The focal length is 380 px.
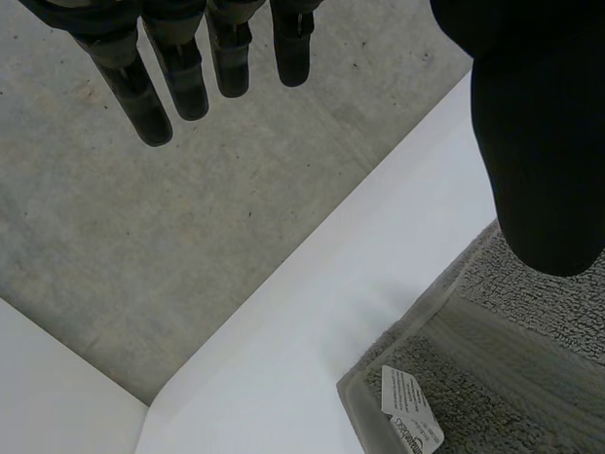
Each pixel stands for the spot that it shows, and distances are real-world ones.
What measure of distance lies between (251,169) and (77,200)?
277 mm

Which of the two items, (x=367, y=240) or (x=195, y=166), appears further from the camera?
(x=195, y=166)

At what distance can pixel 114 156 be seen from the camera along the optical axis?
0.598 m

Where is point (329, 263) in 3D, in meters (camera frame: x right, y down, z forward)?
(0.035, 0.047, 0.494)

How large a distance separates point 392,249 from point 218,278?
36.1cm

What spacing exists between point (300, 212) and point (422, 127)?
255 millimetres

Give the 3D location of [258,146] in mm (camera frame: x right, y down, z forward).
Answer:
(-73, -134, 642)

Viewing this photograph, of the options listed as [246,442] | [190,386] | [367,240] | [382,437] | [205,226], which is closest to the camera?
[382,437]

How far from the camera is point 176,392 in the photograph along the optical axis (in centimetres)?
57.8

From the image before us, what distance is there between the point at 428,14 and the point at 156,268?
0.644 m

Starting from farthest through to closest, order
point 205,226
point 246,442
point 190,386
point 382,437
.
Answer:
point 205,226
point 190,386
point 246,442
point 382,437

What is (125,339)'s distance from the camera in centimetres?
63.7

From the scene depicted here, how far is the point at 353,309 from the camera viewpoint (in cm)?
35.5

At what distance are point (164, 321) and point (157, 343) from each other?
4.0 cm

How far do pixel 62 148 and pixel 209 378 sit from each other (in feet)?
1.347

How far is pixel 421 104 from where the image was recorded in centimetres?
69.0

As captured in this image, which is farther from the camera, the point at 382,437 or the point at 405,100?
the point at 405,100

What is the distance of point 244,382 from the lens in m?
0.415

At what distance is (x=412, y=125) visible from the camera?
2.266 feet

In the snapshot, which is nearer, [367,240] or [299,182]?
[367,240]

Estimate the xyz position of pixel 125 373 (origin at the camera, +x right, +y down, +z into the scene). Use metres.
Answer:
(-0.300, 0.249, 0.643)

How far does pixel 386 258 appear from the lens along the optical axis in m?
0.382

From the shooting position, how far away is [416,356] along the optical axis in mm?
247
